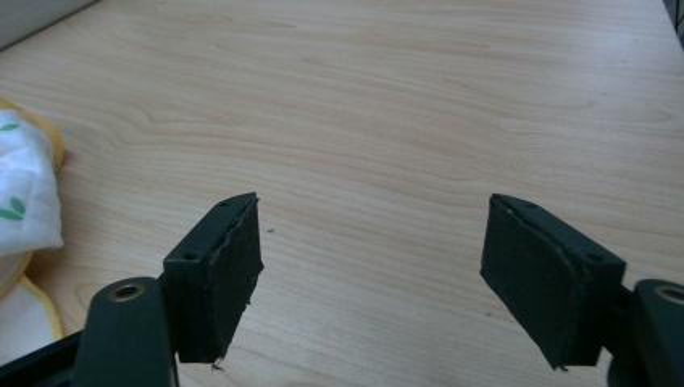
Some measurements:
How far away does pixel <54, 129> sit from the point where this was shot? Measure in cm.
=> 23.0
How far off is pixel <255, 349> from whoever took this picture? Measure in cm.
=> 14.4
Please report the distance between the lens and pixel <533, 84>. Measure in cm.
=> 24.7
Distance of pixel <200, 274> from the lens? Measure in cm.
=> 6.4
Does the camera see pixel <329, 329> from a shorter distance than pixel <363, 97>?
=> Yes
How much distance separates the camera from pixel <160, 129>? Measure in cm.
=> 24.4
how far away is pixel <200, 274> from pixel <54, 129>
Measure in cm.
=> 24.0
